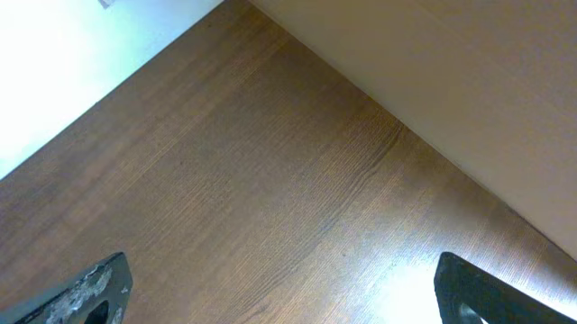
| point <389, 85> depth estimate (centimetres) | 46.8 |
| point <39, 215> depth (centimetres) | 42.8 |
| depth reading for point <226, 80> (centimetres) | 51.1 |
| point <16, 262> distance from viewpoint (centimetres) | 40.9 |
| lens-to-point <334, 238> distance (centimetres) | 44.8 |
